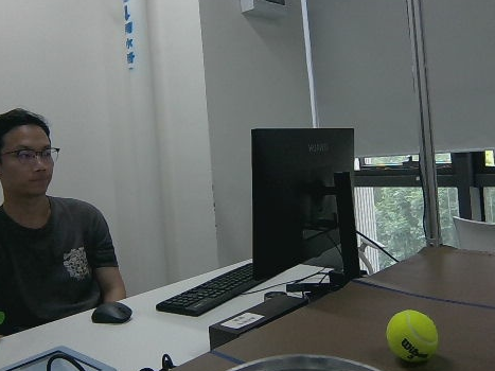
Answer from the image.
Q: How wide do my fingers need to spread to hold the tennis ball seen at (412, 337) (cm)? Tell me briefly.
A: The estimated width of the tennis ball seen at (412, 337) is 6.8 cm.
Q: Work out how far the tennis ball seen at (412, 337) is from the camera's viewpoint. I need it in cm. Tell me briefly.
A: The range from the camera to the tennis ball seen at (412, 337) is 65.2 cm.
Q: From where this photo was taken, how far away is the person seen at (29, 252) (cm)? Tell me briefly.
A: In camera coordinates, the person seen at (29, 252) has a depth of 145.3 cm.
